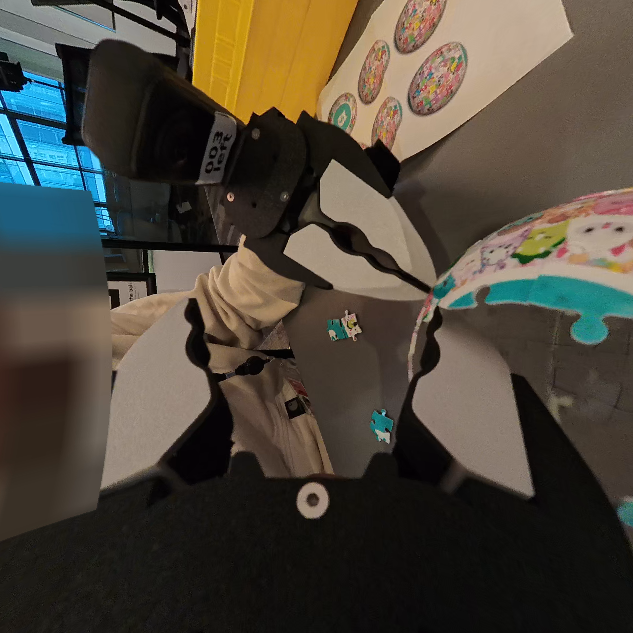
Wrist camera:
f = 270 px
Find the distance between the printed sheet at (x=445, y=68) and the camera. I need it in inches.
about 8 in
Compare the depth of the point at (x=416, y=414) and the point at (x=46, y=175); which is closer to the camera?
the point at (x=416, y=414)
Guess how far the point at (x=254, y=435) is from the lens. I need it in inches.
about 18 in
I'm trying to figure out if the point at (x=292, y=582) or the point at (x=423, y=11) is closer to the camera. Which?
the point at (x=292, y=582)
Depth to the point at (x=63, y=139), please. I need it in inches.
about 35 in
Distance from camera to the point at (x=34, y=145): does it exceed 360 in?
nope
If you stretched a string from the point at (x=34, y=145) straight to the printed sheet at (x=445, y=68), how long would it be? I need it in inches.
about 240 in
